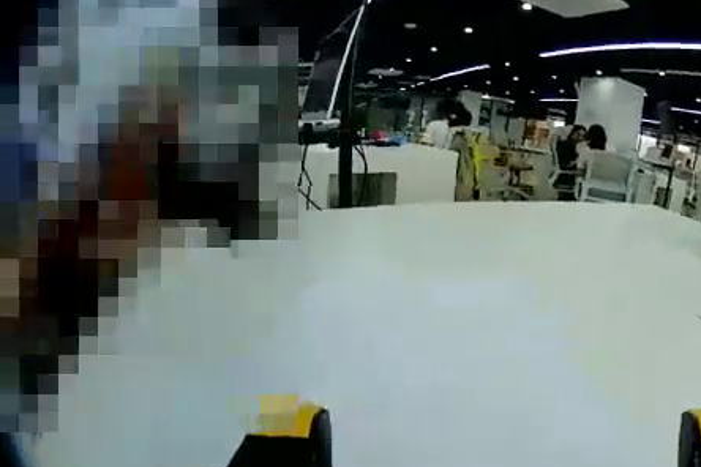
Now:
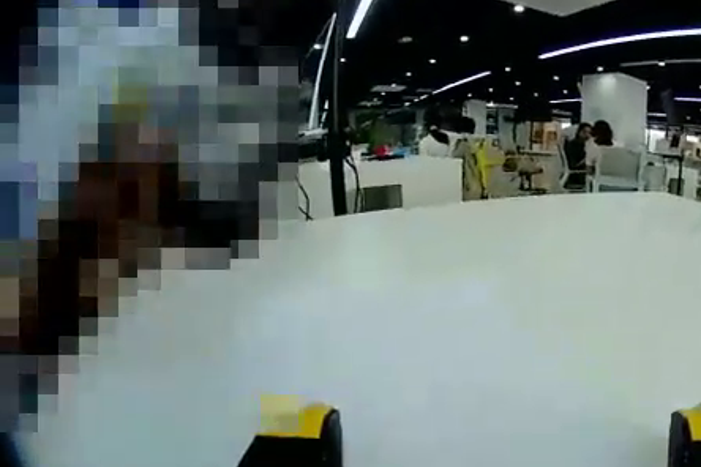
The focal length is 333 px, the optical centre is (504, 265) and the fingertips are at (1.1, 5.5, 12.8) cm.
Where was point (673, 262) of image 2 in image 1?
[664, 279]
